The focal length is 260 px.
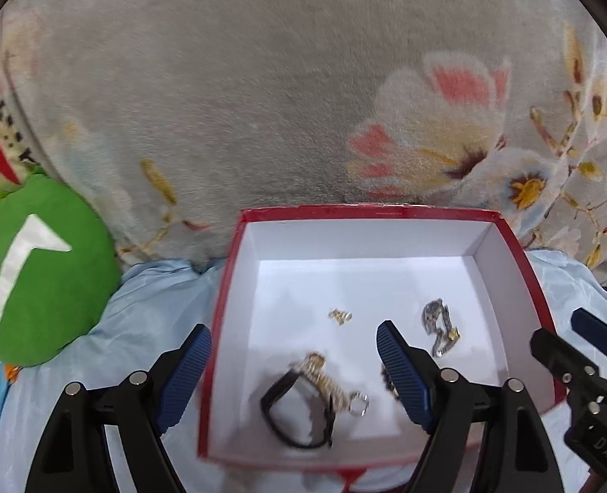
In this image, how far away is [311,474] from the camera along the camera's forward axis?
113 millimetres

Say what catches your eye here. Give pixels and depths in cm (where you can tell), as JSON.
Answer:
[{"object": "green cushion", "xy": [40, 272]}, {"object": "black band", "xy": [270, 405]}, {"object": "silver bracelet", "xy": [440, 326]}, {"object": "small ring", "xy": [359, 403]}, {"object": "grey floral blanket", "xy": [251, 110], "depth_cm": 20.8}]

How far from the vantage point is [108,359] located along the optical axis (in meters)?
0.241

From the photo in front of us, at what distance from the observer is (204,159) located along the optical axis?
244 millimetres

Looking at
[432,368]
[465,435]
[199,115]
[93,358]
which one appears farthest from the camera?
[93,358]

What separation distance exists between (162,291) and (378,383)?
29.2cm

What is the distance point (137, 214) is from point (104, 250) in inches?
4.33

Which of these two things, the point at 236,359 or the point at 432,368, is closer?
the point at 432,368

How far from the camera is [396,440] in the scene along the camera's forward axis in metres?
0.181

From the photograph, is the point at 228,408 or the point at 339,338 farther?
the point at 339,338

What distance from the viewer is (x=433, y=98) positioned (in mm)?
183

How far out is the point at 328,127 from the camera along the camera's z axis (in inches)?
8.73

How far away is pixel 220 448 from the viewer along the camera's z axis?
14.5 cm

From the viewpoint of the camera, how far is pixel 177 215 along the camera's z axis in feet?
0.990

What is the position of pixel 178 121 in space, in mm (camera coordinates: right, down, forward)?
(-122, -125, 209)

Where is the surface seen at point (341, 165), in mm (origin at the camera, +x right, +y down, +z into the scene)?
(40, -84, 255)

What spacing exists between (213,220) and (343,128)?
19.1cm

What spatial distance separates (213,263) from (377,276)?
230 mm
